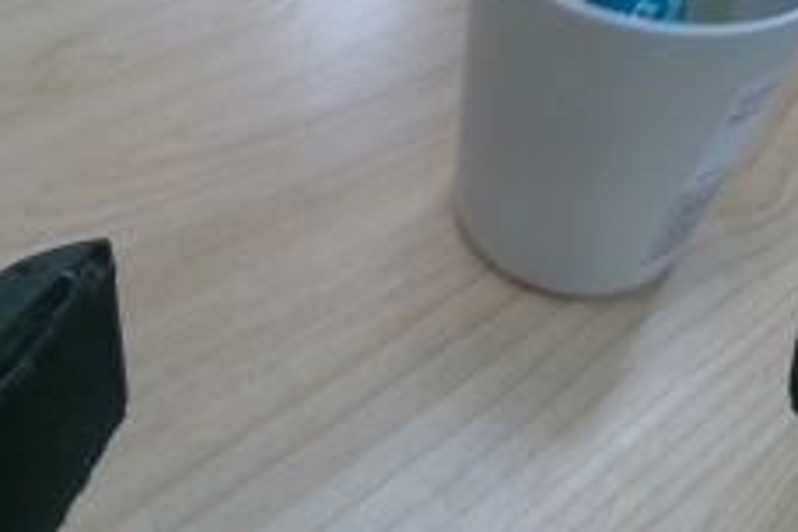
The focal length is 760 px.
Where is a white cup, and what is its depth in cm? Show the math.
Position in the image: (614, 99)
Edges: (470, 34), (795, 60)
Span in pixels = sqrt((795 - 470)^2 + (60 - 34)^2) = 326 px
Actual span: about 6.8 cm
Distance from the camera = focal length * actual span / span in pixels = 760 * 6.8 / 326 = 15.9 cm
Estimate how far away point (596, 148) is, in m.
0.17
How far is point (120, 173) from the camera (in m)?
0.24
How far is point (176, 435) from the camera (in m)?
0.19
